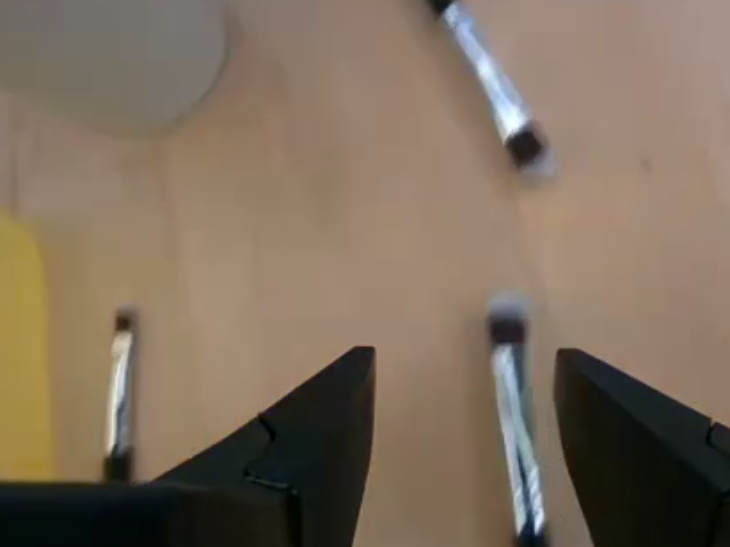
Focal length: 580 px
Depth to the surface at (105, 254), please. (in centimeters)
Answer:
17.0 centimeters
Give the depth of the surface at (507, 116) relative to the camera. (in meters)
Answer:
0.146 meters
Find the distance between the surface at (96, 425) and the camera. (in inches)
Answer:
6.3 inches
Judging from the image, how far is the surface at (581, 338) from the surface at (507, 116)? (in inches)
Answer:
2.3 inches
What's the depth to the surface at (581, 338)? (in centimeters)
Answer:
13.7 centimeters
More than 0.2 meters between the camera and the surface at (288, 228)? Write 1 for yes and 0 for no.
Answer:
0
